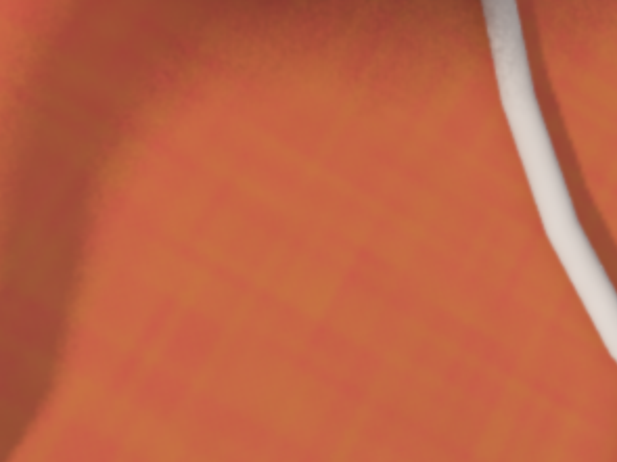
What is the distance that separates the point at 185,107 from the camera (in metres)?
0.150

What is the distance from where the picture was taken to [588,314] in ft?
0.509

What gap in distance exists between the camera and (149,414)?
14.1 centimetres

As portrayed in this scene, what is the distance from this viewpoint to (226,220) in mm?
148
